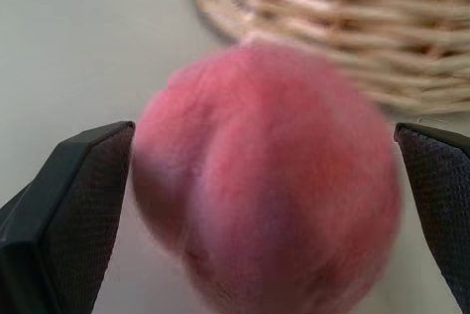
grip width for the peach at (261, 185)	6 cm
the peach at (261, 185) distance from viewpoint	7 cm
